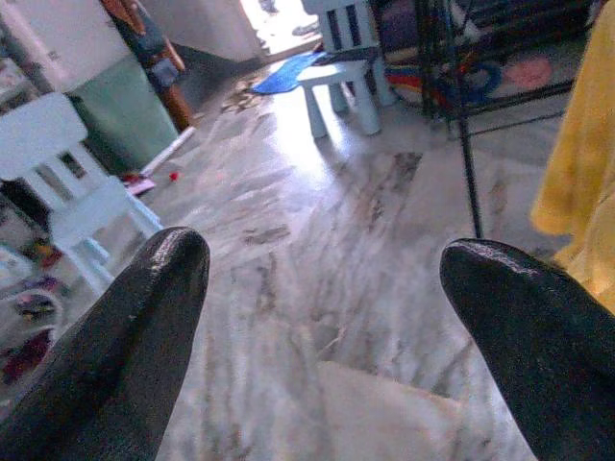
<question>hey which is further back, pixel <308, 223> or pixel <514, 326></question>
<answer>pixel <308, 223></answer>
<question>From where the camera sits, does pixel <383, 209> lie nearer than pixel <354, 436>?</question>
<answer>No.</answer>
<question>Estimate the distance that separates pixel <354, 436> and pixel <514, 326>. Use meters. Digits only.</question>
<answer>0.844</answer>
<question>the depth at pixel <232, 329>? Use meters. Digits only.</question>
<answer>1.110</answer>
